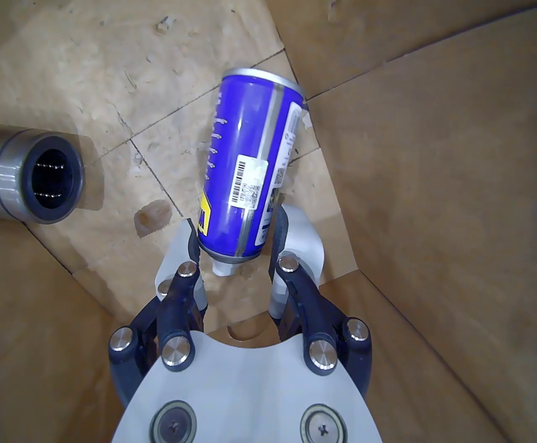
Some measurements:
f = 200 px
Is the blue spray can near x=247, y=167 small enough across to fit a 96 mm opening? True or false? True.
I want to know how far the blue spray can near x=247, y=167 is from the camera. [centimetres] Looks like 9.6 cm.
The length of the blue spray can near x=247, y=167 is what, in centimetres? I'd put the blue spray can near x=247, y=167 at 10.6 cm.
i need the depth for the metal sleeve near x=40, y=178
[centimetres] I'd estimate 11.6 cm.
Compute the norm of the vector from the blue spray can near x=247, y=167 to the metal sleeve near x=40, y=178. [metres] It's about 0.122 m.
